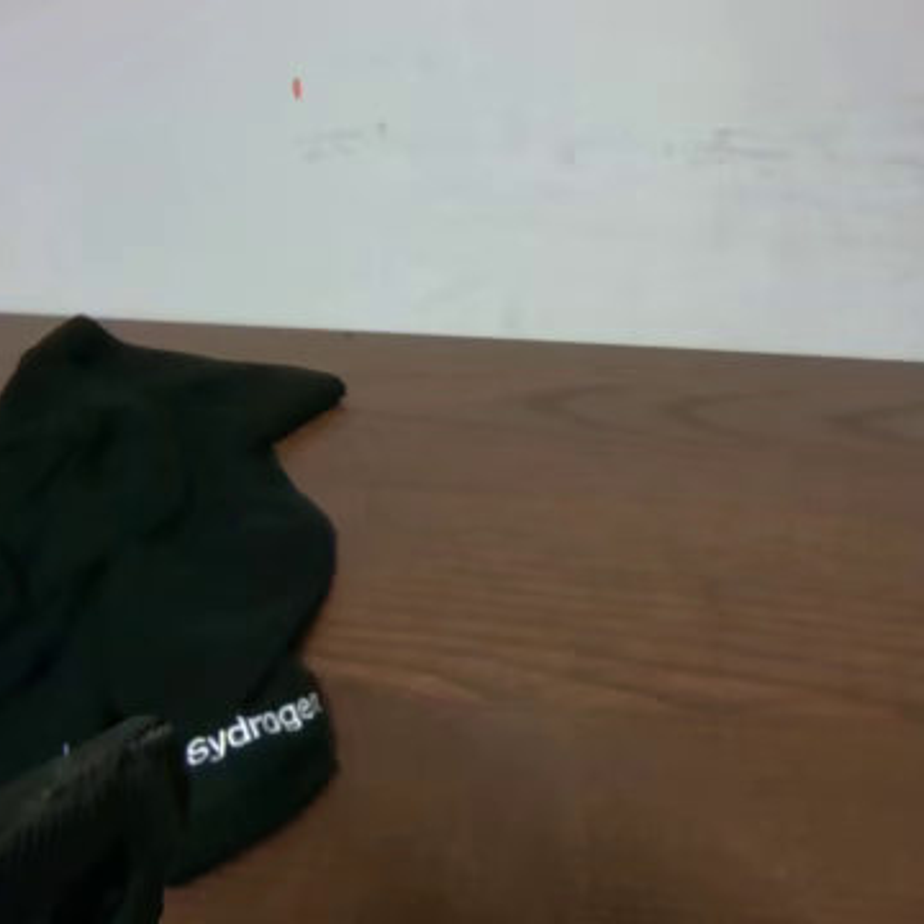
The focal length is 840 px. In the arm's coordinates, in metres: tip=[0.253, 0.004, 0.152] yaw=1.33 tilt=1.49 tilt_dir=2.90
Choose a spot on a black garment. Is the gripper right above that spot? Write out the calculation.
Black garment: pixel (80, 589)
Spot straight below the gripper: below the picture
Error right in the picture ≈ -0.193 m
Error up in the picture ≈ 0.196 m
Picture right, in the arm's axes = (cos(yaw), sin(yaw)) = (cos(1.33), sin(1.33)) = (0.238, 0.971)
Picture up, in the arm's axes = (-sin(yaw), cos(yaw)) = (-0.971, 0.238)
Move = error right * picture right + error up * picture up = -0.193 * (0.238, 0.971) + 0.196 * (-0.971, 0.238) = (-0.236, -0.141) m
New position = tip + move = (0.253, 0.004) + (-0.236, -0.141) = (0.017, -0.137) m
Distance to move = sqrt((-0.236)^2 + (-0.141)^2) = 0.275 m
Lined up (within 0.02 m)? 0.275 >= 0.02, so no
